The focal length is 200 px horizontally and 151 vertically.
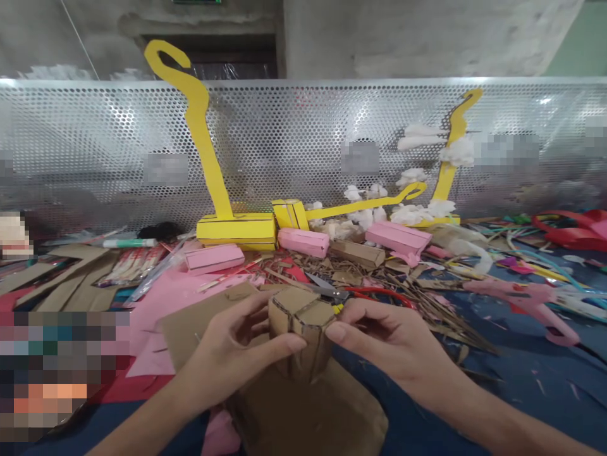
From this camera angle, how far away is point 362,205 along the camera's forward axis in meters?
0.562

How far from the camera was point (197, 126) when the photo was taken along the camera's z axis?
37.8 centimetres

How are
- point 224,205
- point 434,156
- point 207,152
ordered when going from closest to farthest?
point 207,152, point 224,205, point 434,156

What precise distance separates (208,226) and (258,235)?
0.412ft

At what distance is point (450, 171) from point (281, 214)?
0.472 metres

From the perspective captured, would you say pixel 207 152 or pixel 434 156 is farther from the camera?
pixel 434 156

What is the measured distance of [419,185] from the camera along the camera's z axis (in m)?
0.573

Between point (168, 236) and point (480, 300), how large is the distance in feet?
2.455

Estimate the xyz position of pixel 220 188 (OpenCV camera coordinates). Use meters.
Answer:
(-0.194, -0.120, 0.449)

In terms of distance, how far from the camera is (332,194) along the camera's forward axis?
58.3 centimetres

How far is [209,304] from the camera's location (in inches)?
13.54

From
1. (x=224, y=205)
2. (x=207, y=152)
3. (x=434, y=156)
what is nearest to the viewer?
(x=207, y=152)

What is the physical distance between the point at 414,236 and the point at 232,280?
0.426 metres

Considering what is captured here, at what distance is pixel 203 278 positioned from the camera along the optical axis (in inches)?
16.21

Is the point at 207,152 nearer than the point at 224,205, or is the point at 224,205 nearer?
the point at 207,152

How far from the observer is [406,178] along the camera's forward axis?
57.7 centimetres

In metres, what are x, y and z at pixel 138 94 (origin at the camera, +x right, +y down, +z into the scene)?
(-0.749, -0.805, 0.852)

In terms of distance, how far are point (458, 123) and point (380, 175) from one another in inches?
8.72

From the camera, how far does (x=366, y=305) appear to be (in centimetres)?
19.7

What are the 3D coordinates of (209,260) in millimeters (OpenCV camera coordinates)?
(-208, 95, 428)

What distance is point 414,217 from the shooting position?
0.546 meters

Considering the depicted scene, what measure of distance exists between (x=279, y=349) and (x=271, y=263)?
298 mm
